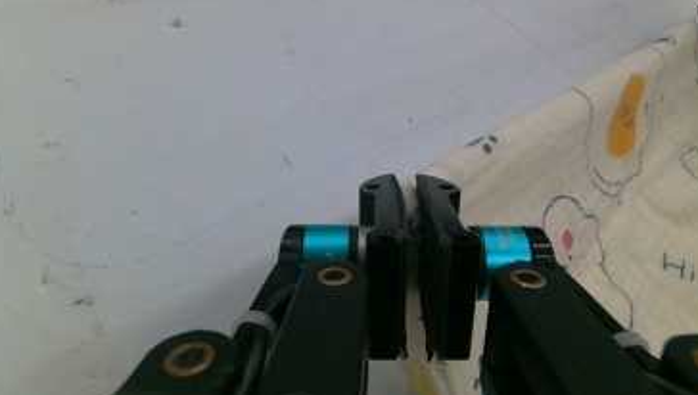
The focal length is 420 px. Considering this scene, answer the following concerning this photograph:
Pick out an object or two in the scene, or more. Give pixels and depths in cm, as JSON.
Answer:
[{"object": "cloth", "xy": [649, 200], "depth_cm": 20.1}]

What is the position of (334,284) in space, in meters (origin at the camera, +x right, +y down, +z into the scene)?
(-0.002, 0.014, 0.069)

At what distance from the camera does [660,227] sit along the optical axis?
0.192m

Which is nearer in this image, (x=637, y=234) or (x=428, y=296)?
(x=428, y=296)

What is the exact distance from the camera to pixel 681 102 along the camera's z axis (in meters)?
0.236

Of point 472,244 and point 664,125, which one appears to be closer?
point 472,244

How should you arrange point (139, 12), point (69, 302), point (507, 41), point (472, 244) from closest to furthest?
point (472, 244), point (69, 302), point (139, 12), point (507, 41)

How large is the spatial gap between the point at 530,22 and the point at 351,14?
130 mm

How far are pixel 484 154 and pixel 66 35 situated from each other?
0.633ft

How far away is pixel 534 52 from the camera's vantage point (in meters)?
0.259

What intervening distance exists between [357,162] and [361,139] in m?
0.014

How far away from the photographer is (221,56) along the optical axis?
8.03 inches

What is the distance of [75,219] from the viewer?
14.4cm

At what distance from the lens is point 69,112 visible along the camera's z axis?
0.169 metres

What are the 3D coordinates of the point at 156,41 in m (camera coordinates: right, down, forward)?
(-0.092, -0.075, 0.201)

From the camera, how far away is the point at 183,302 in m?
0.135

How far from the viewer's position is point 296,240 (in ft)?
0.279

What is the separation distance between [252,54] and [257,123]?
48 mm
